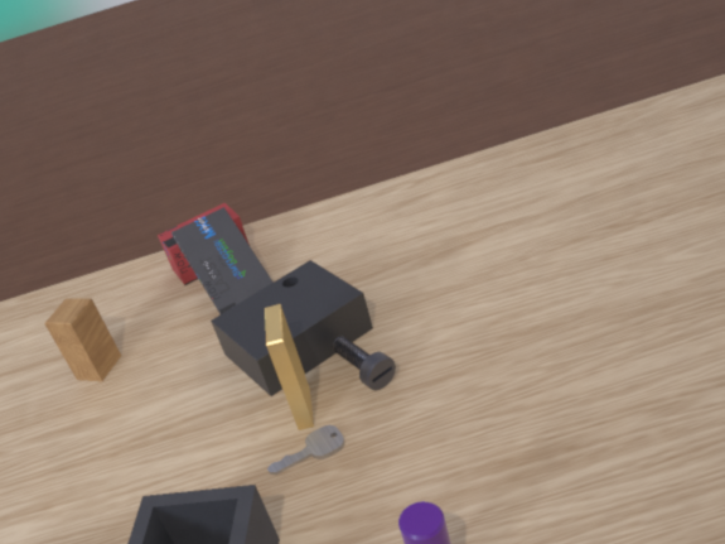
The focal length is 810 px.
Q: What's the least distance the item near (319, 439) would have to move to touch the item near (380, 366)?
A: 3.2 cm
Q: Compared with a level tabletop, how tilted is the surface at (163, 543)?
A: 90°
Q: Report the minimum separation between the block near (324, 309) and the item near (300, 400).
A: 0.9 cm
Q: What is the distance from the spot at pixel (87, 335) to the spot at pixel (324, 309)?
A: 16.7 cm
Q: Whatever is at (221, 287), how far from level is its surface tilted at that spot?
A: 29°
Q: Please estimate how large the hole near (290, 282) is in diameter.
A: 1.2 cm
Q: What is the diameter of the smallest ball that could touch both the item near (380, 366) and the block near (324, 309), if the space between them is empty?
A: 0.7 cm
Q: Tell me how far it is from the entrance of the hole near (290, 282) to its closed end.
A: 0.6 cm
